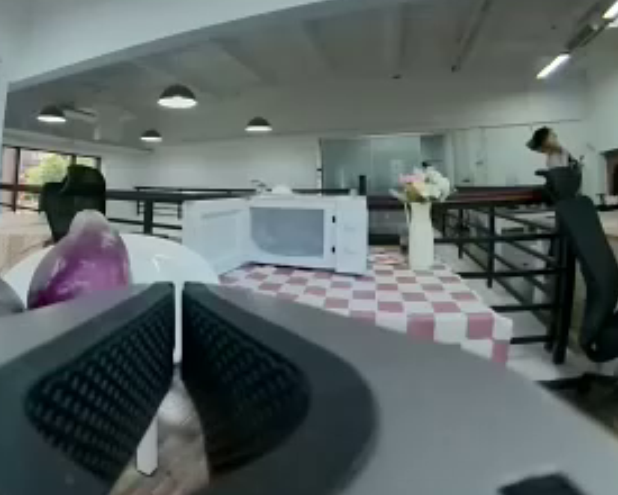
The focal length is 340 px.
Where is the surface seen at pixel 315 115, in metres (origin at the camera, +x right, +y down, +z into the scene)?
(0.201, -2.220, 5.747)

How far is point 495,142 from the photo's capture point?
5.750 meters

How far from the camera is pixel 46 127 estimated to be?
13.550ft

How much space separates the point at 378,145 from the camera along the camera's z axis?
596.1 cm

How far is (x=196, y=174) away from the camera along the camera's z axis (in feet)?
19.144

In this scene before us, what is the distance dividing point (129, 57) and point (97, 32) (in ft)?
1.388

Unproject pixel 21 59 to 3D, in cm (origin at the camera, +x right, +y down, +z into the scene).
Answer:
(-294.3, -180.8, 228.9)

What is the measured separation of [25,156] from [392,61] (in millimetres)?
6288

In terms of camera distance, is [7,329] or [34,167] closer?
[7,329]

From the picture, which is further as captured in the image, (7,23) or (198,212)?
(7,23)

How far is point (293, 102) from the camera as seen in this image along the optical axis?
572.4 cm

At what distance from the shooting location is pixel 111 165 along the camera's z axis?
513.4 centimetres

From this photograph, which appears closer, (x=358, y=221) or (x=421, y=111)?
(x=358, y=221)

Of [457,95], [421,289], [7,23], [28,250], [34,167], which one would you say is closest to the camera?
[421,289]

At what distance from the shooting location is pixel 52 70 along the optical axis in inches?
87.63

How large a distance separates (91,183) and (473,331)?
1825 mm

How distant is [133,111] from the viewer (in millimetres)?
5124

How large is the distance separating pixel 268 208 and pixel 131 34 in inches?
77.56

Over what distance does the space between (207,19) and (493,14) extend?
3.883 m

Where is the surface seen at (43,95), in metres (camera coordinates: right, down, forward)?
(-4.129, -2.196, 3.876)

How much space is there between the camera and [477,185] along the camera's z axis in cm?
590.3

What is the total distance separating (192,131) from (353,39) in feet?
10.594

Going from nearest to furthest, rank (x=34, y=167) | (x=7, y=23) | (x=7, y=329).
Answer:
1. (x=7, y=329)
2. (x=7, y=23)
3. (x=34, y=167)
